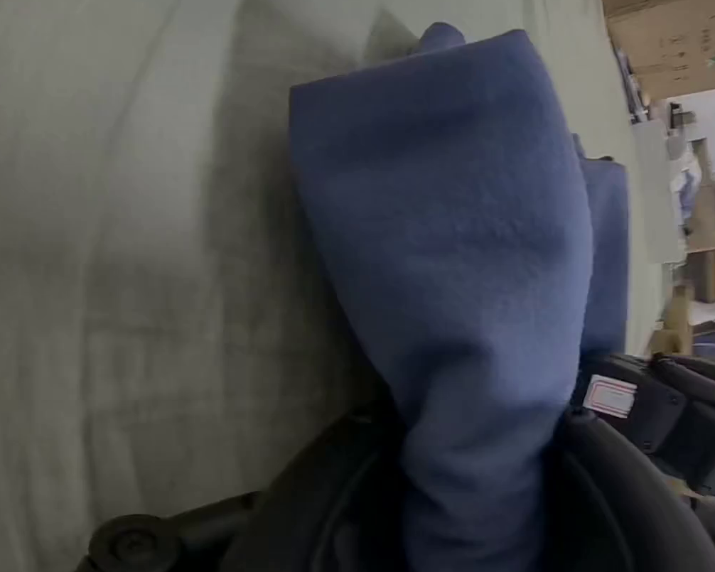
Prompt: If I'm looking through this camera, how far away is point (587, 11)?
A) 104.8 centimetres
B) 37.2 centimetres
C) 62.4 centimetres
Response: B

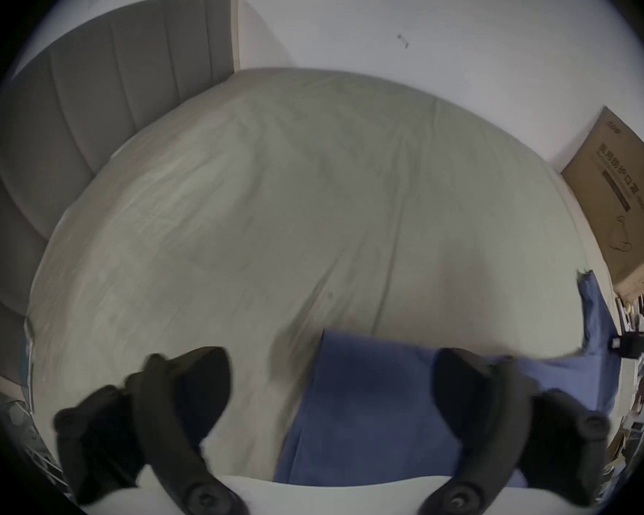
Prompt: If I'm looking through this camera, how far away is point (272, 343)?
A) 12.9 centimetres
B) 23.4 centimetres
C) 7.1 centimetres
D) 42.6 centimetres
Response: A

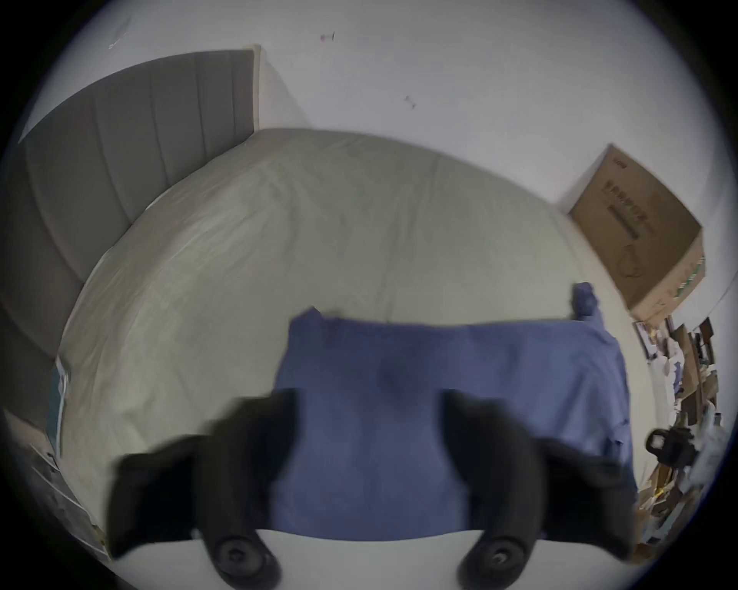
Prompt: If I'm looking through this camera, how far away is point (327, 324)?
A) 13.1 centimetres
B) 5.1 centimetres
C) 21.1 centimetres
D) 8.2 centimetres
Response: C

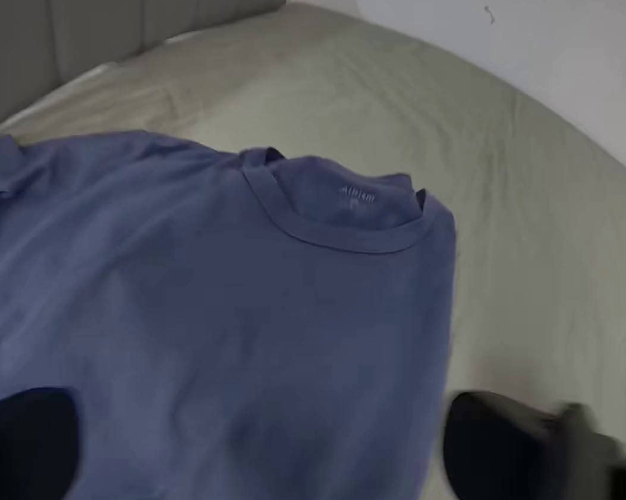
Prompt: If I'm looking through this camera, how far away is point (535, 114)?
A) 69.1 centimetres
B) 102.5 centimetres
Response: A

